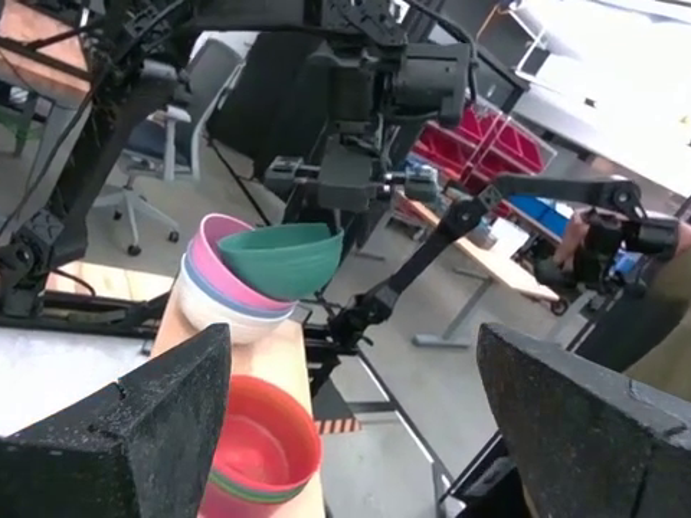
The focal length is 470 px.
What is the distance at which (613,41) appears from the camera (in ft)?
15.639

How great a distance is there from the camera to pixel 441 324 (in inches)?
161.80

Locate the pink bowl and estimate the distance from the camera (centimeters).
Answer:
[210,239], 55.3 centimeters

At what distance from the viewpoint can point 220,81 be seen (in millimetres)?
2633

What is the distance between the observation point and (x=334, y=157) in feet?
1.562

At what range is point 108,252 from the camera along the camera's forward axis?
8.083ft

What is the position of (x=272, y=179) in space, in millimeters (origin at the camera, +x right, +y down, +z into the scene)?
(-81, -88, 509)

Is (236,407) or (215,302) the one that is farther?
(215,302)

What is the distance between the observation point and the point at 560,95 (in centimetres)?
509.6

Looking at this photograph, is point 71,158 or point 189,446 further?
point 71,158

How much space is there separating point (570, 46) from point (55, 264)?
5.617 m

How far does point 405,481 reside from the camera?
2141 mm

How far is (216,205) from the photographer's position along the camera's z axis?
3792mm

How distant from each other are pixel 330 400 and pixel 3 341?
1841 mm

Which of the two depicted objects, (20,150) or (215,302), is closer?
(215,302)

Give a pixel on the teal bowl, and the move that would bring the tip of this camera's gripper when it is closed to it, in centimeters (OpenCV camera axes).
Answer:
(281, 259), offset (-7.4, -1.9, 40.4)

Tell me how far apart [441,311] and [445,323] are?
22.5cm

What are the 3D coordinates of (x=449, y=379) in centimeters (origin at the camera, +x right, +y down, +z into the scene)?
(72.3, 84.3, 330.7)

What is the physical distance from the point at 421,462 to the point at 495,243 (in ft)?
6.650
